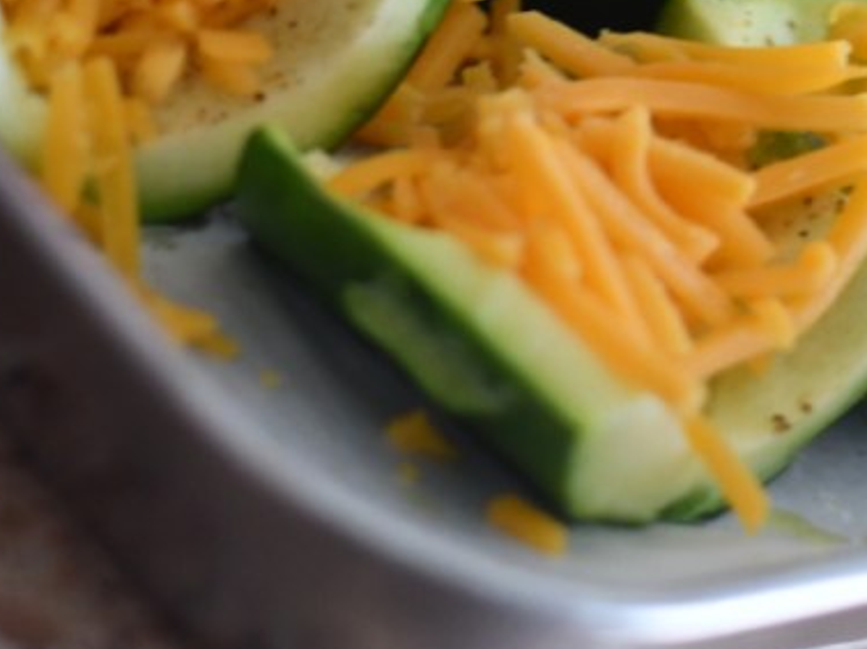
The zucchini boat located at (610, 258) sits 334 millimeters from the camera.
The zucchini half located at (562, 373) sits 328 millimeters from the camera.
From the lens, the point at (240, 263) is about 352 millimeters away.
The distance of the zucchini half located at (562, 373) from the zucchini boat located at (610, 258) is about 12 millimeters.
